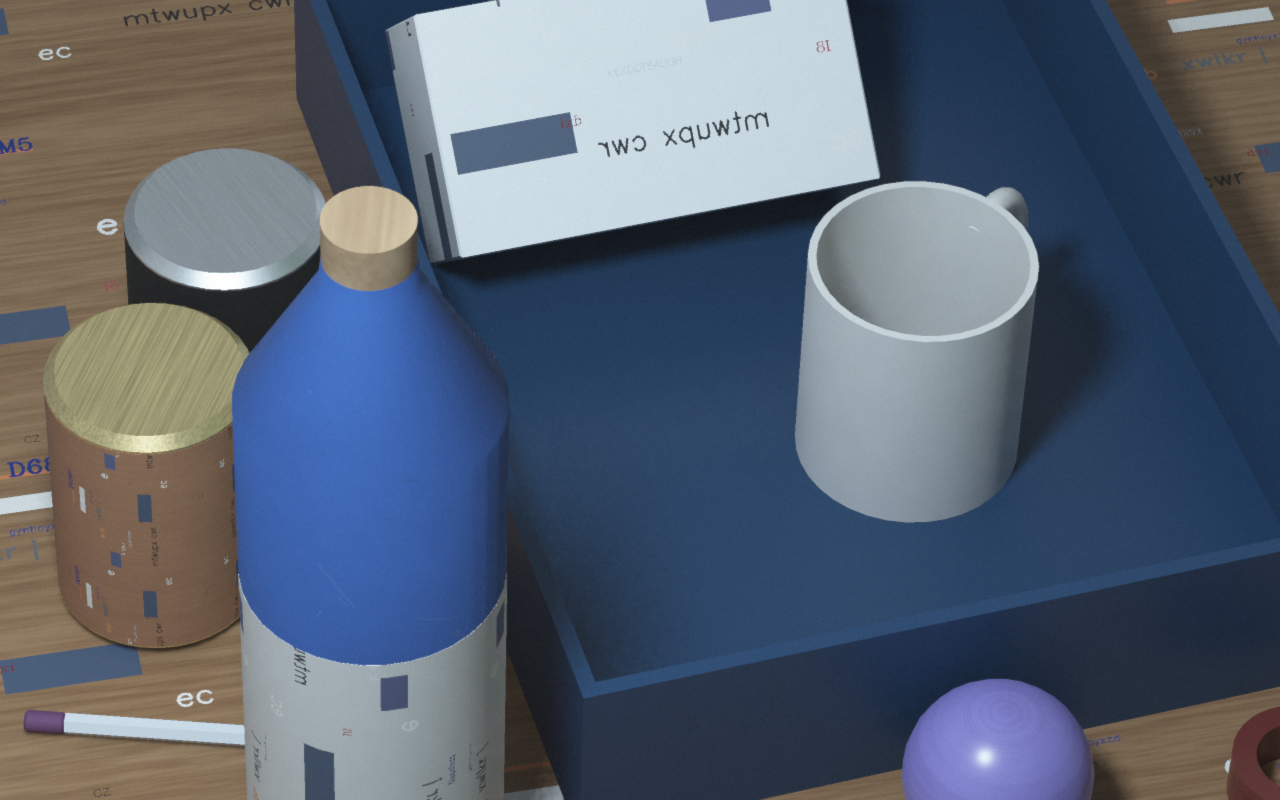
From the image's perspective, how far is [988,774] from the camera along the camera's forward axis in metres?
1.766

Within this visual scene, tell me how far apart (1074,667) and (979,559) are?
9.2 centimetres

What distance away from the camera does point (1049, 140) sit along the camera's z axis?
2072mm

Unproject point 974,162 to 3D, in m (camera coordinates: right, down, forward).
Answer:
(0.133, -0.095, 2.062)

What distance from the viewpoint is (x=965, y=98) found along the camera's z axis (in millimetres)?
2088

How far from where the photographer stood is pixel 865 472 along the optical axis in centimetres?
191.0

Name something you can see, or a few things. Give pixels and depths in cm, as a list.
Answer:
- can (145, 473): 180.2 cm
- box (622, 113): 196.6 cm

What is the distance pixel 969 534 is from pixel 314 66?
1.072 feet

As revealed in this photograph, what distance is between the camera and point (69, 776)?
182.9 cm

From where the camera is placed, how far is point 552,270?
201.2 cm

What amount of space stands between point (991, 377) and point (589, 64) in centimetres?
20.7

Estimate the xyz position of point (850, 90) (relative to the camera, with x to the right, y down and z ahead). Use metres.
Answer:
(0.081, -0.119, 1.987)

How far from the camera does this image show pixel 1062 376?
6.493ft

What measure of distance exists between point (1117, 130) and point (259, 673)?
0.491m

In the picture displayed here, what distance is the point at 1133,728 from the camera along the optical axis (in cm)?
185.9

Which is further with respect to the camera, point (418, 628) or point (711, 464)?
point (711, 464)

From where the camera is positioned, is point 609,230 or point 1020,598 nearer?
point 1020,598

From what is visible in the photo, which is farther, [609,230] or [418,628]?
[609,230]
